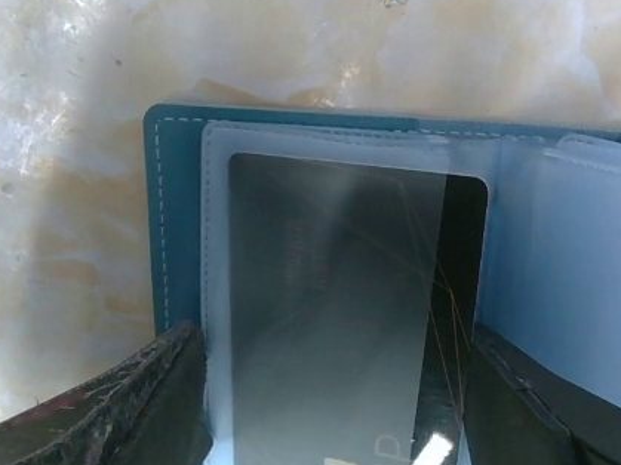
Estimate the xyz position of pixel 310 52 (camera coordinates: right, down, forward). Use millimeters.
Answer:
(0, -38, 138)

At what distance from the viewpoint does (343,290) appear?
0.136 meters

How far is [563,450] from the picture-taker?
7.8 centimetres

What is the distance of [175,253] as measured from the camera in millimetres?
148

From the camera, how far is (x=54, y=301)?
162 mm

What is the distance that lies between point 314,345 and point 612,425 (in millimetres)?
70

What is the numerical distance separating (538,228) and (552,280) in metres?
0.011

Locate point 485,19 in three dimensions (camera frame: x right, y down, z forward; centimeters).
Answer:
(3.6, -4.4, 13.1)

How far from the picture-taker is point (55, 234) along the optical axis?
157 millimetres

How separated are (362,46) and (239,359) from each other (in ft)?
0.244

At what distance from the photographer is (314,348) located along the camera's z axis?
14.1 centimetres

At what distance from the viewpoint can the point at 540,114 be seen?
0.135 metres

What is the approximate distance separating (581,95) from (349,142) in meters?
0.051

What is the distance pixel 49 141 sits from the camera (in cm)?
15.1

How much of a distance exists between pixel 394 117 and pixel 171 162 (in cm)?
5.0

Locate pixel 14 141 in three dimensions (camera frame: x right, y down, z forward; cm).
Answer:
(-6.8, -2.1, 15.2)

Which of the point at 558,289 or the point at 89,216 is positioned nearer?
the point at 558,289

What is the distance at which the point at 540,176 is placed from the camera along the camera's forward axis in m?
0.123

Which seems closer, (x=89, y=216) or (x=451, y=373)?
(x=451, y=373)

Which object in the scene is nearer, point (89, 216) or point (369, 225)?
point (369, 225)

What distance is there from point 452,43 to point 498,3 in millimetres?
12
